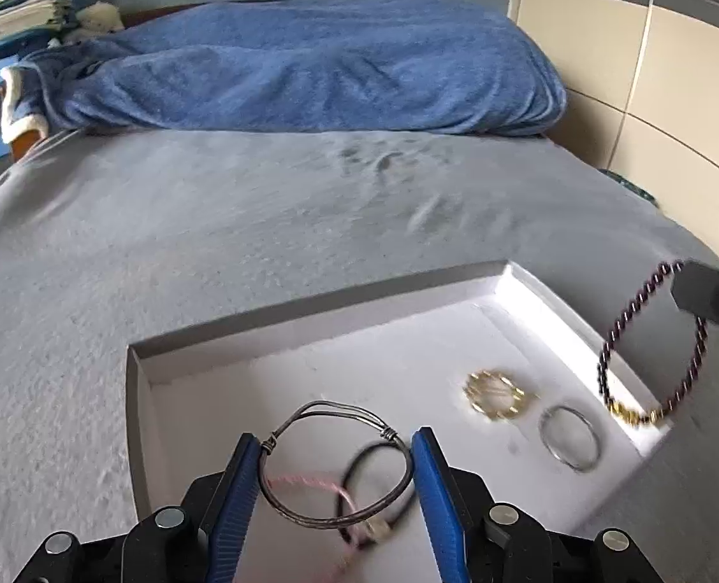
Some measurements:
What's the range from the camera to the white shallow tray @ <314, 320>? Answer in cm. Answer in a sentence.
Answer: It's 25.0 centimetres away.
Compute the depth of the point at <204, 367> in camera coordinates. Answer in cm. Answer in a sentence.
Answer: It's about 22.6 centimetres away.
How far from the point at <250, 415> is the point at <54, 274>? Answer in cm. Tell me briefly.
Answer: 26.2 centimetres or so.
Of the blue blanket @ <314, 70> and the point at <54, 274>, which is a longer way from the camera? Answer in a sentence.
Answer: That would be the blue blanket @ <314, 70>.
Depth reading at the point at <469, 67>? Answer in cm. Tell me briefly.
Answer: 83.5 centimetres, roughly.
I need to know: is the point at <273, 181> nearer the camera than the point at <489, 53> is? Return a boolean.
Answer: true
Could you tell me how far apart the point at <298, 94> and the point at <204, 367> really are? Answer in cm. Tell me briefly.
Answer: Looks like 73.0 centimetres.
